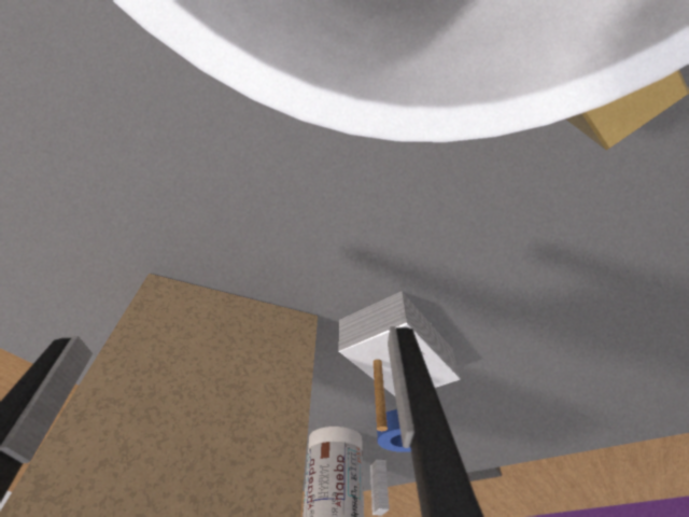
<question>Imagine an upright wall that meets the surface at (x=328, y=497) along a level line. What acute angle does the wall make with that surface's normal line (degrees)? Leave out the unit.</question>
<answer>90</answer>
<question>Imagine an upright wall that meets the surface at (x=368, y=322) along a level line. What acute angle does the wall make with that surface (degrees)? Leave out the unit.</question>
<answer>0</answer>
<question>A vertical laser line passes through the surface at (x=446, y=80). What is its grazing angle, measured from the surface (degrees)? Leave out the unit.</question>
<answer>0</answer>
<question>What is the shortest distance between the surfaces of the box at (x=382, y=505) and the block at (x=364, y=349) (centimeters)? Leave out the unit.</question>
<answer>20.0</answer>
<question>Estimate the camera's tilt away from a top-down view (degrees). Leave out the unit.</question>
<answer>41</answer>
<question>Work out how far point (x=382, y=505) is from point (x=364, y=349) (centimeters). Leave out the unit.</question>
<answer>27.1</answer>
